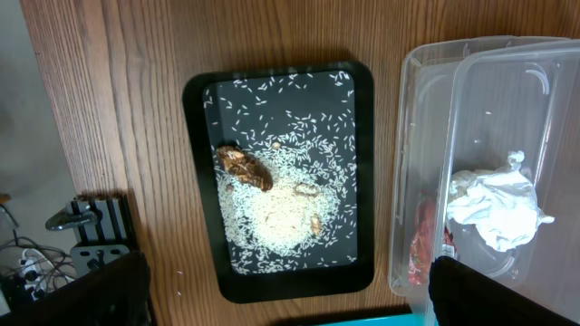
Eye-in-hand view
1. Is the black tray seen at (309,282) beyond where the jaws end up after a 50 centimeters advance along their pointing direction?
No.
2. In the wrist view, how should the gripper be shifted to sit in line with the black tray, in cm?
right 2.4, then down 24.3
